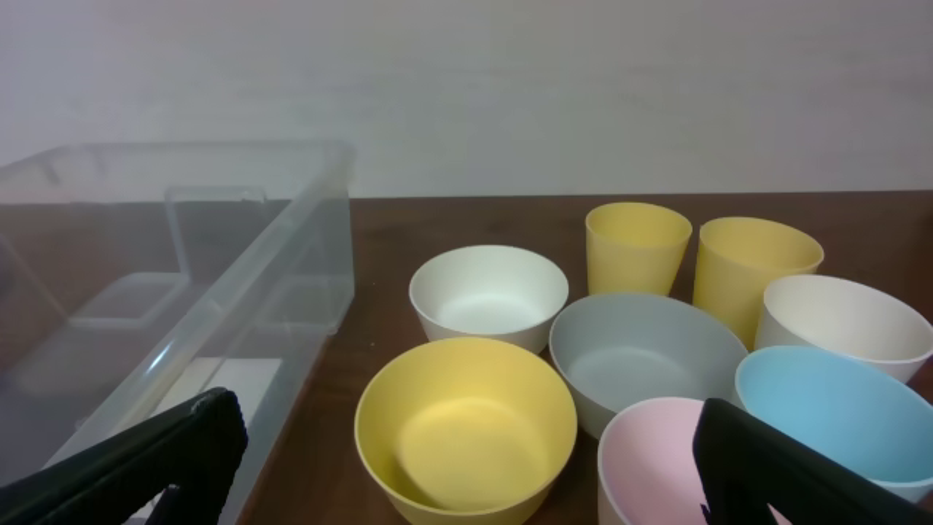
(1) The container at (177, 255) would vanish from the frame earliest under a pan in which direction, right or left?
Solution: right
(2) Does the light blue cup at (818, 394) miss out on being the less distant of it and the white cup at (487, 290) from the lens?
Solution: no
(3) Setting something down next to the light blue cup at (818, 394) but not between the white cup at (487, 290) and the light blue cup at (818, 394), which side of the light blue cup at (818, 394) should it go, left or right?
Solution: right
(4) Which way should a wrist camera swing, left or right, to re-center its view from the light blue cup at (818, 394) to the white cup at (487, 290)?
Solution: left
